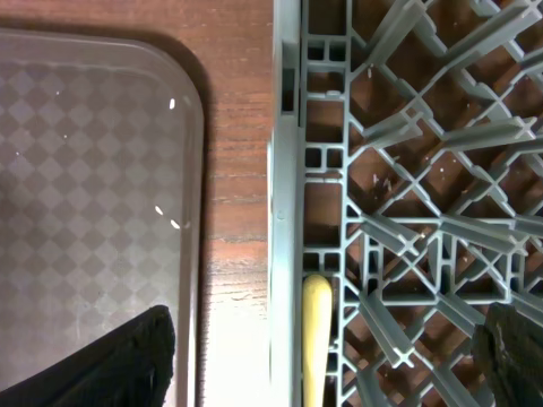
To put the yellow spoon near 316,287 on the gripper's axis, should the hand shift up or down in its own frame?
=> down
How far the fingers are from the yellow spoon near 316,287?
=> 5.2 inches
